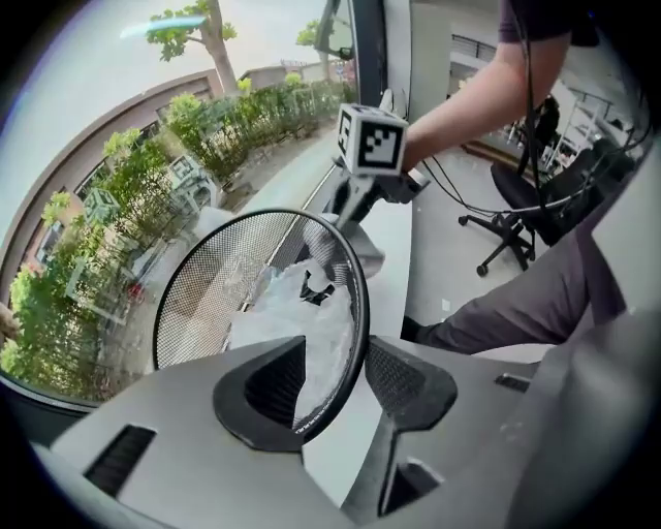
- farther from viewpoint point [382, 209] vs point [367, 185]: point [382, 209]
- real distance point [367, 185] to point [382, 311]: 25.7cm
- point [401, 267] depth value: 37.1cm
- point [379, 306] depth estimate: 33.1cm
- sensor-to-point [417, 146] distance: 16.9cm
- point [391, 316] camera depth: 31.6cm
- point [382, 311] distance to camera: 32.4cm
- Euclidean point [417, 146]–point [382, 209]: 31.2cm
